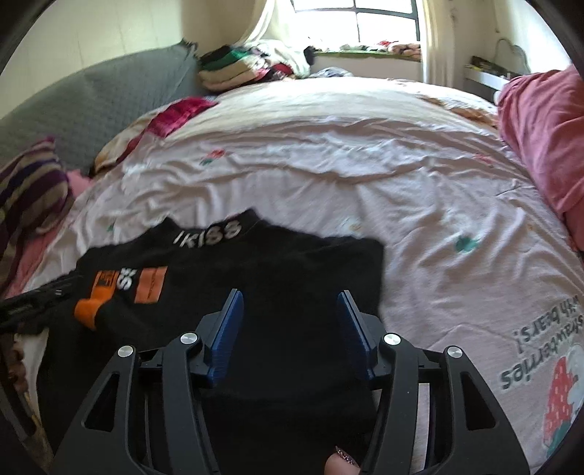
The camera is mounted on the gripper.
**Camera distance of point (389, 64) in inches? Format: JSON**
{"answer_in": 71.2}

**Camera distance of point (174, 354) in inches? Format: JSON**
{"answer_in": 2.5}

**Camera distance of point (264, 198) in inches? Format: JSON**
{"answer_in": 12.7}

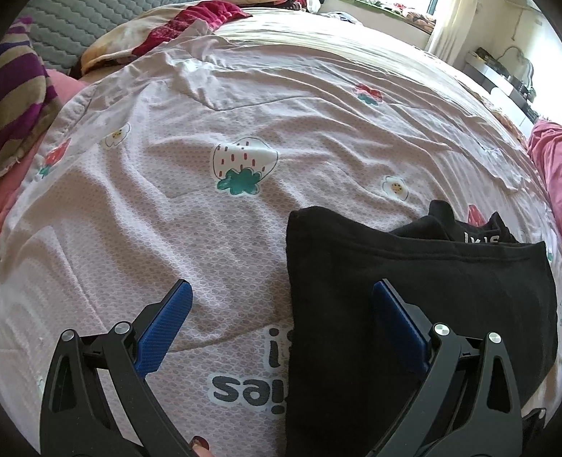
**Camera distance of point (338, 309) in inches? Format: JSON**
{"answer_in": 4.4}

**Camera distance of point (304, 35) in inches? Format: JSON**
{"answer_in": 19.4}

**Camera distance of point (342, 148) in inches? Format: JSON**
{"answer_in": 8.3}

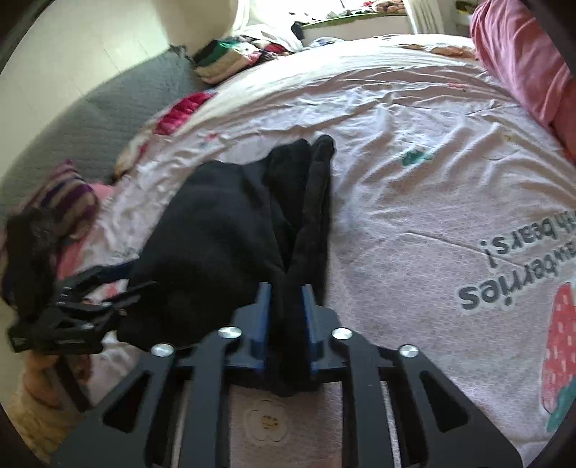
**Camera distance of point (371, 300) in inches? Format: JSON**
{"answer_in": 5.3}

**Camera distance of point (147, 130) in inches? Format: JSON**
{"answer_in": 34.0}

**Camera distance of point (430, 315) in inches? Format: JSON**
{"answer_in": 4.3}

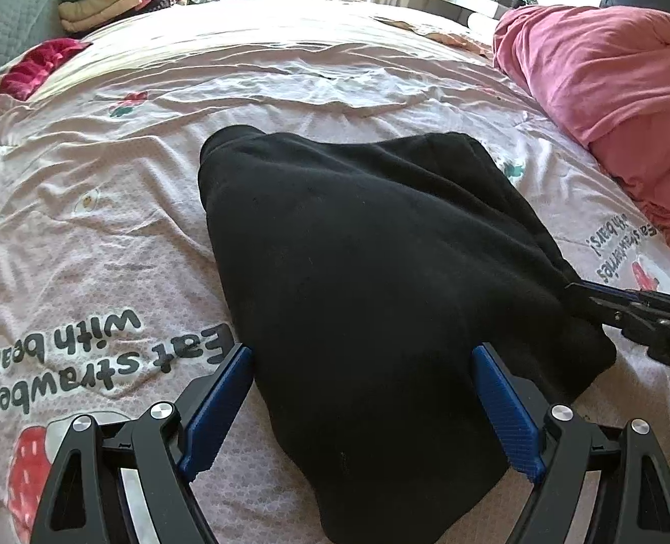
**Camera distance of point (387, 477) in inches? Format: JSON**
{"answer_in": 3.6}

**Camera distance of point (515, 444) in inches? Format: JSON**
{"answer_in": 2.6}

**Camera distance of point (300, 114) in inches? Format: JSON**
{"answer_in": 12.3}

